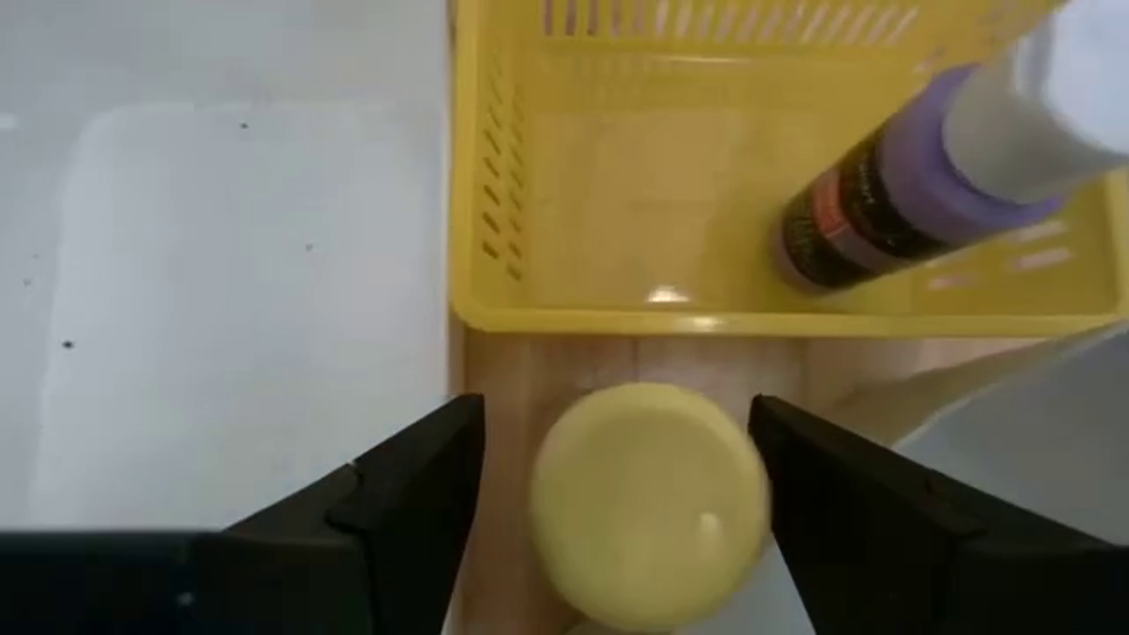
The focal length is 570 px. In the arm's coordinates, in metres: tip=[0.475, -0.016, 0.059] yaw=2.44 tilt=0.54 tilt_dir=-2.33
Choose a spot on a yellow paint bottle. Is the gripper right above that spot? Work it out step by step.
Yellow paint bottle: at (650, 503)
Going straight down, the gripper lands at: (620, 418)
Offset right in the image ≈ -0.001 m
Offset up in the image ≈ -0.011 m
Image right, in the arm's axes = (cos(yaw), sin(yaw)) = (cos(2.44), sin(2.44)) = (-0.764, 0.645)
Image up, in the arm's axes = (-sin(yaw), cos(yaw)) = (-0.645, -0.764)
Move = offset right * image right + offset up * image up = -0.001 * (-0.764, 0.645) + (-0.011) * (-0.645, -0.764) = (0.008, 0.008) m
Target = tip + move = (0.475, -0.016) + (0.008, 0.008) = (0.483, -0.008) m
Length of the move = sqrt(0.008^2 + 0.008^2) = 0.011 m
Lined up (within 0.02 m)? 0.011 < 0.02, so yes
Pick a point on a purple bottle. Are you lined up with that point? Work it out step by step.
Purple bottle: at (918, 177)
Going straight down, the gripper lands at: (620, 418)
Offset right in the image ≈ 0.058 m
Offset up in the image ≈ 0.045 m
Image right, in the arm's axes = (cos(yaw), sin(yaw)) = (cos(2.44), sin(2.44)) = (-0.764, 0.645)
Image up, in the arm's axes = (-sin(yaw), cos(yaw)) = (-0.645, -0.764)
Move = offset right * image right + offset up * image up = 0.058 * (-0.764, 0.645) + 0.045 * (-0.645, -0.764) = (-0.073, 0.003) m
Target = tip + move = (0.475, -0.016) + (-0.073, 0.003) = (0.402, -0.013) m
Length of the move = sqrt((-0.073)^2 + 0.003^2) = 0.073 m
Lined up (within 0.02 m)? 0.073 >= 0.02, so no
